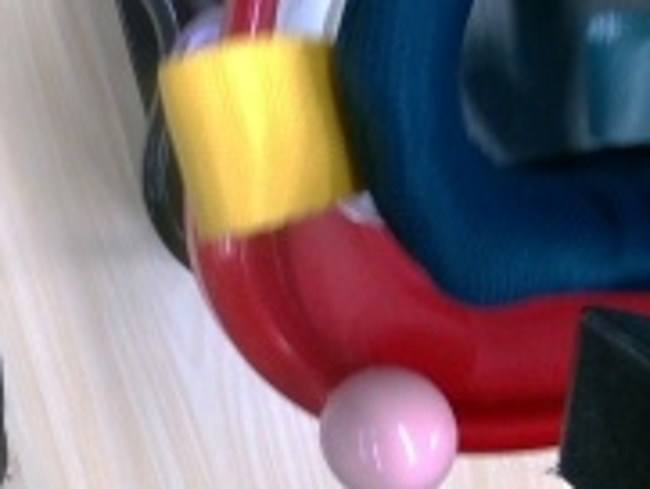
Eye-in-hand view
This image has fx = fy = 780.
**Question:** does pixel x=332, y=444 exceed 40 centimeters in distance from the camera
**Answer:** No

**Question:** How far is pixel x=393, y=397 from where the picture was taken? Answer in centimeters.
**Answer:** 17.4

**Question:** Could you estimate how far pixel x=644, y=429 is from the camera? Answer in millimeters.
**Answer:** 86

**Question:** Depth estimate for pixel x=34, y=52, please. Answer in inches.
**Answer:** 18.1

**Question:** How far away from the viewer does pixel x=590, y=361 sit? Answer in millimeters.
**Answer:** 96

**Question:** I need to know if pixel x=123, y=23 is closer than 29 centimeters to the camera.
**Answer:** No

